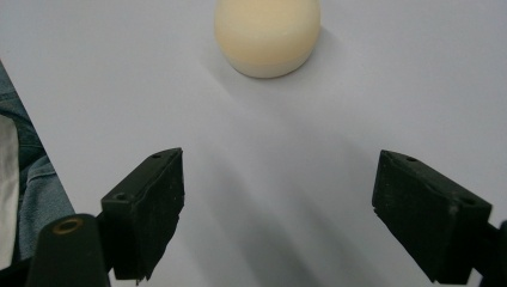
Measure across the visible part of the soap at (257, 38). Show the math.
Real size ≈ 6.1 cm
Endpoints: (215, 38), (317, 38)
Apparent size = 317 - 215 = 102 px
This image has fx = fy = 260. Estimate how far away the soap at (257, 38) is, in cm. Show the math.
Depth = focal length · real size / apparent size = 260 · 6.1 / 102 = 15.5 cm
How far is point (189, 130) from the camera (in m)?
0.157
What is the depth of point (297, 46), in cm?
14.8
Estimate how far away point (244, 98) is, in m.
0.164
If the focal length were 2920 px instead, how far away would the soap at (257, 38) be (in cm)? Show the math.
Depth = focal length · real size / apparent size = 2920 · 6.1 / 102 = 174.6 cm
